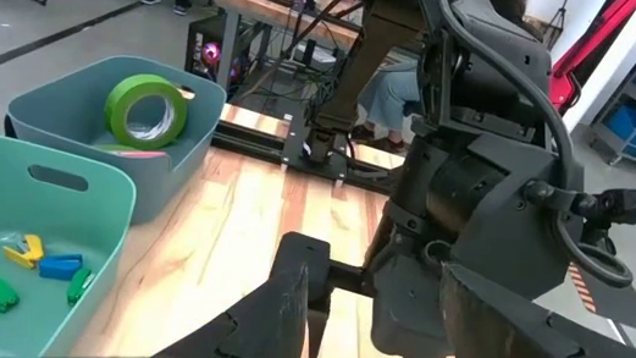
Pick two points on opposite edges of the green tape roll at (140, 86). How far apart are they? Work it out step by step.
Actual size ≈ 11.9 cm
Opposite edges: (105, 112), (186, 112)
Size in pixels = 186 − 105 = 81 px
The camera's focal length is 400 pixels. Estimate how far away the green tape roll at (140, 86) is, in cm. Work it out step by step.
Depth = focal length × actual size / size in pixels = 400 × 11.9 / 81 = 58.8 cm
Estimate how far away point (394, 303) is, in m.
0.227
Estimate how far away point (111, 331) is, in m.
0.395
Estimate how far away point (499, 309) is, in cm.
7.6
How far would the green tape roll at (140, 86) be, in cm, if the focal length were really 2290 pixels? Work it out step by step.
Depth = focal length × actual size / size in pixels = 2290 × 11.9 / 81 = 336.4 cm
